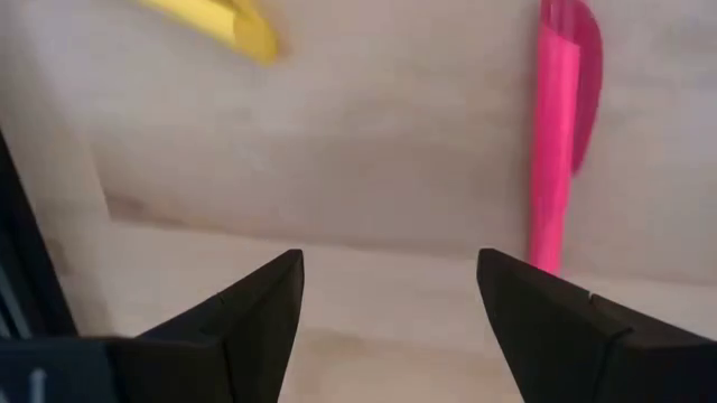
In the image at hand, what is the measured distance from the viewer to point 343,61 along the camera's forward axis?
0.418 feet

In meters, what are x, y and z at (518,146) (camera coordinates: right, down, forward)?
(0.056, -0.021, 0.130)

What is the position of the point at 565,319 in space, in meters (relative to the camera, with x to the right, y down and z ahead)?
(0.039, 0.022, 0.069)

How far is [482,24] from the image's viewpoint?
115mm

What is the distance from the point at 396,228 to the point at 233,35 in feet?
0.310

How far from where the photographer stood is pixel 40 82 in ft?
0.491

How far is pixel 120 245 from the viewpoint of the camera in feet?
0.596

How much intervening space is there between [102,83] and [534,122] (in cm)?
16.8

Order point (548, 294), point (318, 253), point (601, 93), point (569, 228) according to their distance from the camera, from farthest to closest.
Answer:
point (318, 253) → point (569, 228) → point (601, 93) → point (548, 294)

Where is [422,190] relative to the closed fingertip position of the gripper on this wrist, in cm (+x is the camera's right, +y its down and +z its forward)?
(1.4, -2.5, 3.3)

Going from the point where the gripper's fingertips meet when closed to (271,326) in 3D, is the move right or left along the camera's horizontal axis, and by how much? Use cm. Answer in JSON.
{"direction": "left", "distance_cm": 2.9}

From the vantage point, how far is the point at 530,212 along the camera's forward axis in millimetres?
137

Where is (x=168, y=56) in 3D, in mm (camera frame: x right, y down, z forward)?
(-73, -56, 136)

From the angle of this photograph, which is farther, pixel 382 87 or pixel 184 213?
pixel 184 213

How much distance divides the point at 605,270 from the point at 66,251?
258mm

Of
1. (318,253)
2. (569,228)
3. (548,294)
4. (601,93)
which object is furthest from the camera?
(318,253)

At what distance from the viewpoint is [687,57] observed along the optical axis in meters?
0.110

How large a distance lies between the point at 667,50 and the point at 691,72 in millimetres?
11

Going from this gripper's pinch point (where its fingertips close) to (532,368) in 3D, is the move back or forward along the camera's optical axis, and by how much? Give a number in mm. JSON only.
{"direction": "back", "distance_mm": 30}

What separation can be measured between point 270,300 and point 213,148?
0.096 meters

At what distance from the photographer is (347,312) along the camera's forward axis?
0.576ft

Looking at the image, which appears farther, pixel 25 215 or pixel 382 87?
pixel 25 215

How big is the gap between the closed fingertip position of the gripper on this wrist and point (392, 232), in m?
0.044

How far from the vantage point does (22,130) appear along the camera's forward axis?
162 millimetres

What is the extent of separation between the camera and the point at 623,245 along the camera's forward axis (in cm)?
13.8

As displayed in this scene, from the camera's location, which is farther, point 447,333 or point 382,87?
point 447,333

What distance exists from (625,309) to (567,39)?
80 mm
